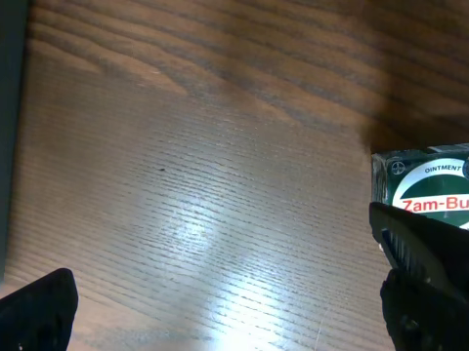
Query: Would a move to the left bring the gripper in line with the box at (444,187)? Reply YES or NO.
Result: NO
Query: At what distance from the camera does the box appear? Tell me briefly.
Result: The camera is 18.3 cm from the box.
